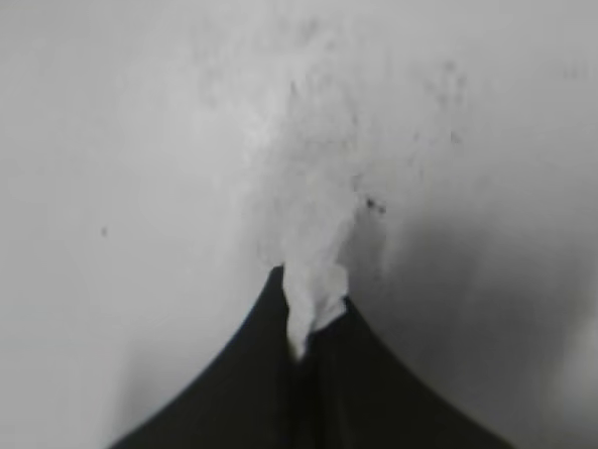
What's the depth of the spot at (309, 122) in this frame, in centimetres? 11.2 cm
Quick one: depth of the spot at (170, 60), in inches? 4.4 in
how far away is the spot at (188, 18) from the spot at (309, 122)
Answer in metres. 0.035 m
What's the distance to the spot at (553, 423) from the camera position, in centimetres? 12.2 cm
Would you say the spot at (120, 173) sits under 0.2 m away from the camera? yes
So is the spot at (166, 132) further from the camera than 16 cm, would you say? no
